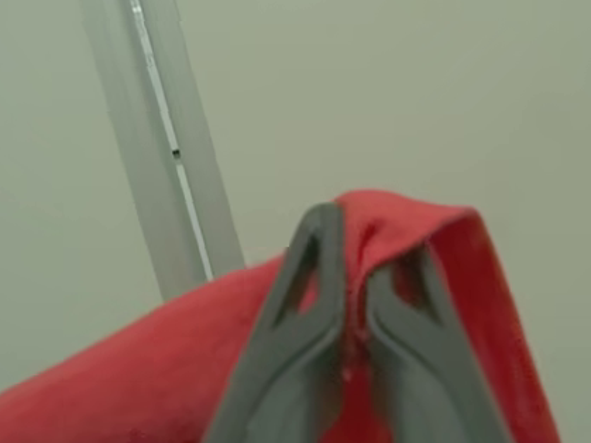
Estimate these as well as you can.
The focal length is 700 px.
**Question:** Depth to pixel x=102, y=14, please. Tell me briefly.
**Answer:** The range from the camera to pixel x=102, y=14 is 23.0 inches.

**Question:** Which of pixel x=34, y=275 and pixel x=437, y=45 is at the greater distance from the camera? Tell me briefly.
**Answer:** Ranking pixel x=34, y=275 and pixel x=437, y=45 by depth, the farther comes out as pixel x=34, y=275.

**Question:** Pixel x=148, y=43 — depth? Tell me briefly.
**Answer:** Pixel x=148, y=43 sits 22.7 inches from the camera.

